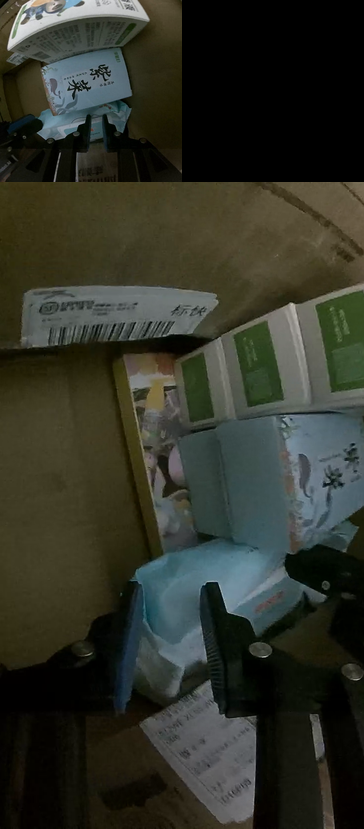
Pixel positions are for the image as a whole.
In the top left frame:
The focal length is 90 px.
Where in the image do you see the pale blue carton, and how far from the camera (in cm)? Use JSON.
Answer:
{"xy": [87, 86], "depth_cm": 11.8}

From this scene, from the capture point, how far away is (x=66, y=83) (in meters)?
0.12

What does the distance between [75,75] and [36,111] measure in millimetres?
163

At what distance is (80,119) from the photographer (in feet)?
0.43

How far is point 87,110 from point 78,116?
18mm

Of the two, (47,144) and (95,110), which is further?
(95,110)

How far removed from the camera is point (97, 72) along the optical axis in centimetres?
11.6

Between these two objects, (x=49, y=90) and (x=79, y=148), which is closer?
(x=79, y=148)

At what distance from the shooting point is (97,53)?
113 millimetres

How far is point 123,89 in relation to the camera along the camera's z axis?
0.390ft

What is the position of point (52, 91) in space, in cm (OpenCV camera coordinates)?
(-5.6, 0.1, 11.8)

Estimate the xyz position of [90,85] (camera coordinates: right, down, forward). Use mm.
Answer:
(-1, -7, 118)

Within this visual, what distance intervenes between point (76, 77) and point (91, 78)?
0.067ft

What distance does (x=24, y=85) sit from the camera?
0.594 ft

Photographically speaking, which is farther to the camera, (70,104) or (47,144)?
(70,104)

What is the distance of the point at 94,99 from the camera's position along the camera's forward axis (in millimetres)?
120

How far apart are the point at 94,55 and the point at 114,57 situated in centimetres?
2.7

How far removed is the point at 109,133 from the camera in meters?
0.08
